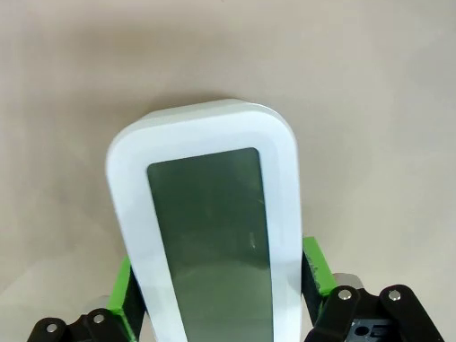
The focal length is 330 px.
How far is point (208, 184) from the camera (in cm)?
10.9
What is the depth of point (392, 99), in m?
0.157
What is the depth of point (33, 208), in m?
0.162
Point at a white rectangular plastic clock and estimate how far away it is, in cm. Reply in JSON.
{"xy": [204, 174], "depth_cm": 10.8}
